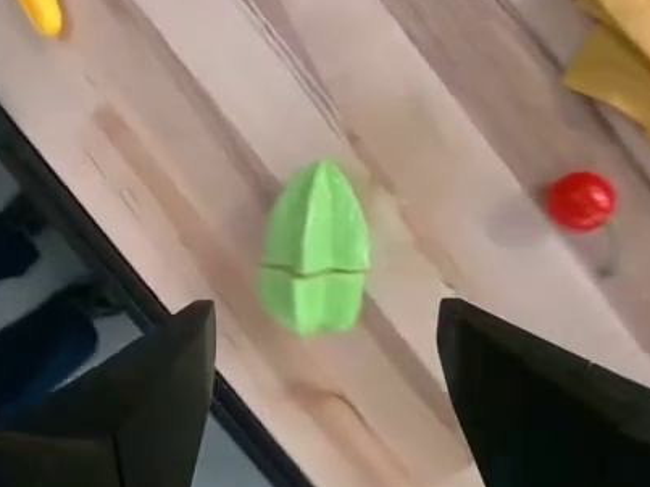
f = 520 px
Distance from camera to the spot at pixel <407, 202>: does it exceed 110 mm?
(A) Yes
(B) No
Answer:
A
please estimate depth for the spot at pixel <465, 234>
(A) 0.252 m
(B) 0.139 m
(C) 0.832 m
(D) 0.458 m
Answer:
A
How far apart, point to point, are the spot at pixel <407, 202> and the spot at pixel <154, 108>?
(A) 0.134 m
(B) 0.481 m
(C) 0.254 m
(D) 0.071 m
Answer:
A
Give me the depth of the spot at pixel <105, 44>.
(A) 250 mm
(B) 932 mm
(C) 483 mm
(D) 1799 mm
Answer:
A
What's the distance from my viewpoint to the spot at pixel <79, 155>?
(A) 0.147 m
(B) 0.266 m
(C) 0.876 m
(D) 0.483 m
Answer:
B
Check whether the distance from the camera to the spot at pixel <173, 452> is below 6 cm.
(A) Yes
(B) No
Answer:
B
